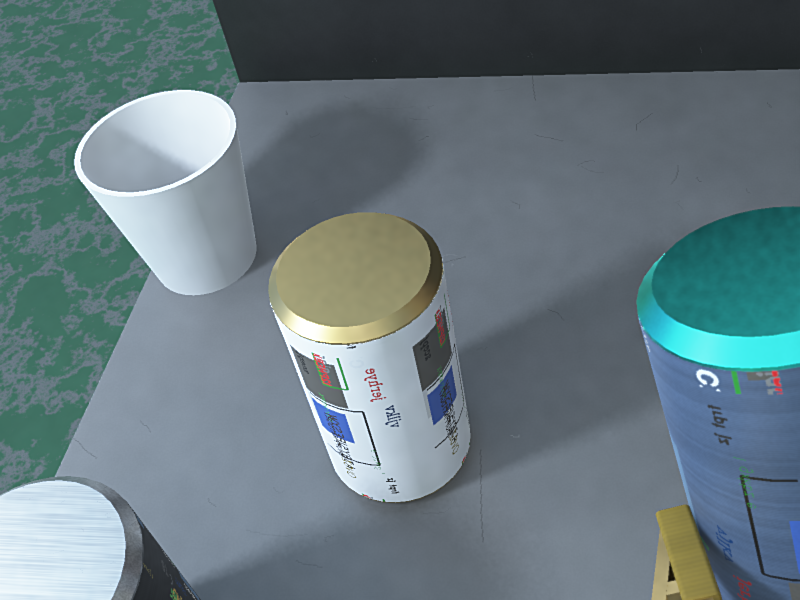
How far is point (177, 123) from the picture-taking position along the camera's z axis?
502 millimetres

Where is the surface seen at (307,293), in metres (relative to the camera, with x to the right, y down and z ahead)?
(-0.034, -0.002, 0.329)

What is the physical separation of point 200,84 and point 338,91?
142.4 centimetres

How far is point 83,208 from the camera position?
1.730 meters

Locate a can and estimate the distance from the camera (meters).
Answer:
[375, 352], 0.321 meters

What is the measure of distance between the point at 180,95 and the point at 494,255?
0.191 m

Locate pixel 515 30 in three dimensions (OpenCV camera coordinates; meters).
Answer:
(0.077, -0.180, 0.603)

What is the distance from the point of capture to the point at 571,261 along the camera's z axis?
0.485 metres

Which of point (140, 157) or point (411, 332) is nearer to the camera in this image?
point (411, 332)

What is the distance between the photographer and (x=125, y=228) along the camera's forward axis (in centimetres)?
46.8

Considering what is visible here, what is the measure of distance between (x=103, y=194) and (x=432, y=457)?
0.679ft

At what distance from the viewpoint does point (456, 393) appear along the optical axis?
1.231 ft

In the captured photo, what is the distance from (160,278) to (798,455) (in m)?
0.395

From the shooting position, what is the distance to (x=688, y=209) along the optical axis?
19.59 inches

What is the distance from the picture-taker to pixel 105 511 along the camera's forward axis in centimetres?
29.5

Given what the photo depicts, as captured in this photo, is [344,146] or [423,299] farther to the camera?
[344,146]

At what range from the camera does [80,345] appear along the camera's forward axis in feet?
4.900

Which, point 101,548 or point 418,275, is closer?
point 101,548
